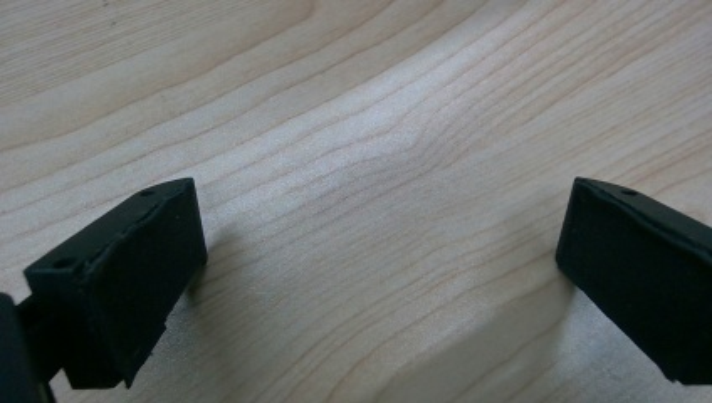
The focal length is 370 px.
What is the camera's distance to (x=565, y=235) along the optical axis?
0.277 feet

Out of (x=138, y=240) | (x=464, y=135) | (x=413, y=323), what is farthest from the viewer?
(x=464, y=135)

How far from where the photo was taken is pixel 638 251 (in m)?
0.066

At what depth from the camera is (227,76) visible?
12.0 centimetres

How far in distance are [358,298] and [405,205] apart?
0.029m

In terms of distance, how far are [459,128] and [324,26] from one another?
2.37 inches

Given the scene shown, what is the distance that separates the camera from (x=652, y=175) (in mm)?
110

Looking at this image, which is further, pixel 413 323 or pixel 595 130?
pixel 595 130

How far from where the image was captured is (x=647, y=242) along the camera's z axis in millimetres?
64

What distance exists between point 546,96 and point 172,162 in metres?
0.120

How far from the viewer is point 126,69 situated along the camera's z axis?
120 millimetres

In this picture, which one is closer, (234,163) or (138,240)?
(138,240)

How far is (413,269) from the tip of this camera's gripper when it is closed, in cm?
2.2

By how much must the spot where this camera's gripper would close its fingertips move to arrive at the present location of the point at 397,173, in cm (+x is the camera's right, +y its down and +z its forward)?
(0.2, -1.0, -0.4)

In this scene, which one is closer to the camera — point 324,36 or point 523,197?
point 523,197

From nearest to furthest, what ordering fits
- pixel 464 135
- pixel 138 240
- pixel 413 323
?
pixel 138 240 → pixel 413 323 → pixel 464 135

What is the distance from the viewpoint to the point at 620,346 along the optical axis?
92mm

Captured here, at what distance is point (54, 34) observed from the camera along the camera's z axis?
125mm

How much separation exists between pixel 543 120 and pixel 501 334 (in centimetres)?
6.9

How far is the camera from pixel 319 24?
12.9 cm

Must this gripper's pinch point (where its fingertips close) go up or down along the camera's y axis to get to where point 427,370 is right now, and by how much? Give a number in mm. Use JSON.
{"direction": "down", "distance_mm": 39}

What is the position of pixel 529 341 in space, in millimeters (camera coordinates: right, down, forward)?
(44, 35, 92)

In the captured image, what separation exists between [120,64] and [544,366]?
15.6cm

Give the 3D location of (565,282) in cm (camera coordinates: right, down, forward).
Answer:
(5.6, 2.2, 9.7)

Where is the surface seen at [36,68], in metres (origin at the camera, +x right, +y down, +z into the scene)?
(-0.105, -0.044, 0.119)

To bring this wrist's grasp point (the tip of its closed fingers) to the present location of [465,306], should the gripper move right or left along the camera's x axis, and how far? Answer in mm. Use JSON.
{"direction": "right", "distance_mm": 19}

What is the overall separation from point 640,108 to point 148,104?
15.9cm
